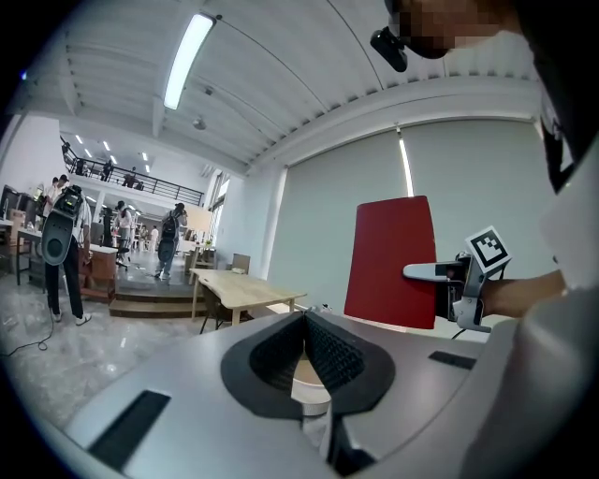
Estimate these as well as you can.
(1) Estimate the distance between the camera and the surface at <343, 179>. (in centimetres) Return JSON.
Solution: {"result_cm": 150}
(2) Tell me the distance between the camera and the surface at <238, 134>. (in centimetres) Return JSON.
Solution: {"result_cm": 181}
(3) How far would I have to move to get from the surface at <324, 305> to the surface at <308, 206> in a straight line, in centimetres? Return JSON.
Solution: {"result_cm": 117}
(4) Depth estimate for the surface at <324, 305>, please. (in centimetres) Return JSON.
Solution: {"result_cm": 125}
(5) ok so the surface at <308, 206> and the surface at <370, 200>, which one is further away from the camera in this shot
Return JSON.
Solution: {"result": "surface at <308, 206>"}
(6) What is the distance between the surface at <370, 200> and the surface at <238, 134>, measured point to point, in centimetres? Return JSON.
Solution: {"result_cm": 219}
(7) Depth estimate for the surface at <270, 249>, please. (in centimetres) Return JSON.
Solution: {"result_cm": 205}
